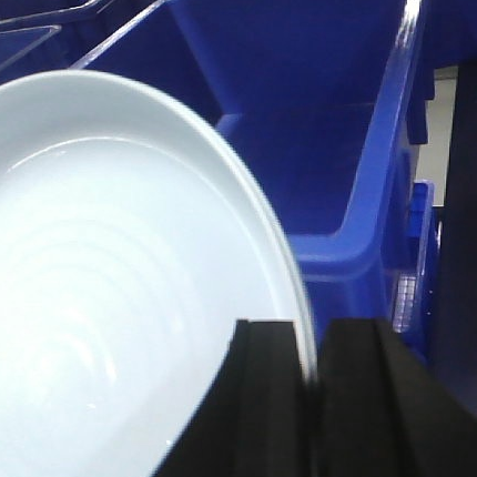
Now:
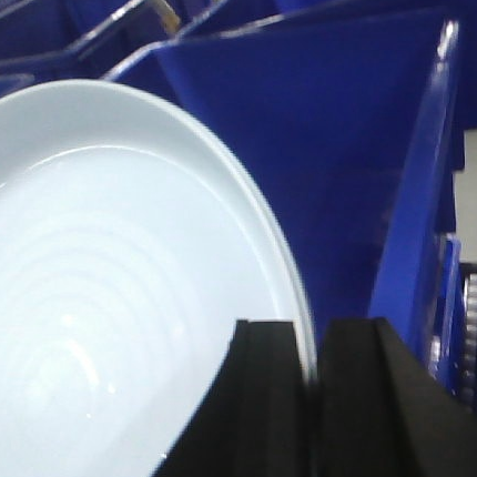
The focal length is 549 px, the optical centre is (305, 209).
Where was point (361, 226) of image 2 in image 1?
[349, 147]
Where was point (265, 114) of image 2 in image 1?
[265, 58]
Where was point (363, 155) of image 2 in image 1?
[349, 92]
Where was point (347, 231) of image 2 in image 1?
[338, 151]
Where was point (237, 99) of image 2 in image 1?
[240, 44]
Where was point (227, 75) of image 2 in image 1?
[232, 23]
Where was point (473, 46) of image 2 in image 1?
out of view
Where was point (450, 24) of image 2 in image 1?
out of view
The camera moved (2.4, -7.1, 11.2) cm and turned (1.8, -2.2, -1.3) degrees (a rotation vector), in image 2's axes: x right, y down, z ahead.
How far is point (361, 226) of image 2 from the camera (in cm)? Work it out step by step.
Same point in image 1: (349, 147)
Lens distortion: small
Without the rotation = (349, 147) rotated by (-1.8, 2.2, 1.3) degrees = (371, 165)
Parallax in y = 165 - 226 = -61 px
Pixels from centre = 165 - 209 = -44 px
Depth = (focal length · move down - pixels from centre · move ahead) / parallax = (549 · (-7.1) - (-44) · 11.2) / (-61) = (-3897.9 - (-492.8)) / (-61) = -3405.1 / (-61) = 55.8 cm
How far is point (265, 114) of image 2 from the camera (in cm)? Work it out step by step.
Same point in image 1: (265, 58)
Lens distortion: small
Without the rotation = (265, 58) rotated by (-1.8, 2.2, 1.3) degrees = (290, 76)
Parallax in y = 76 - 114 = -38 px
Pixels from centre = 76 - 209 = -133 px
Depth = (focal length · move down - pixels from centre · move ahead) / parallax = (549 · (-7.1) - (-133) · 11.2) / (-38) = (-3897.9 - (-1489.6)) / (-38) = -2408.3 / (-38) = 63.4 cm
